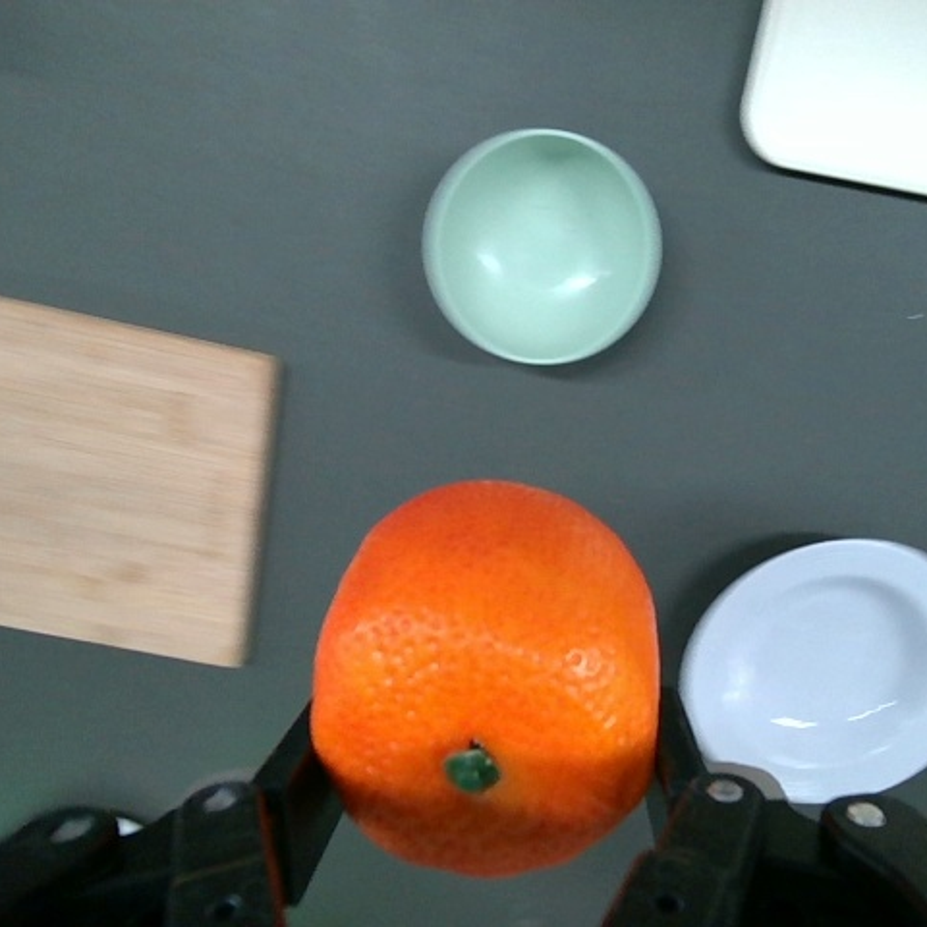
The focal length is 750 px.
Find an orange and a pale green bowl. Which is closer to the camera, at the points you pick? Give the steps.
Orange: pixel (485, 694), depth ≈ 12.1 cm
Pale green bowl: pixel (541, 230), depth ≈ 48.5 cm
Comparison: 12.1 < 48.5
Closer to the camera: orange
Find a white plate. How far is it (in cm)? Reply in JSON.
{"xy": [837, 667], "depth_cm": 57.2}
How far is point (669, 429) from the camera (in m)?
0.530
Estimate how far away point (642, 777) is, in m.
0.134
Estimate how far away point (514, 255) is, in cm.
48.8
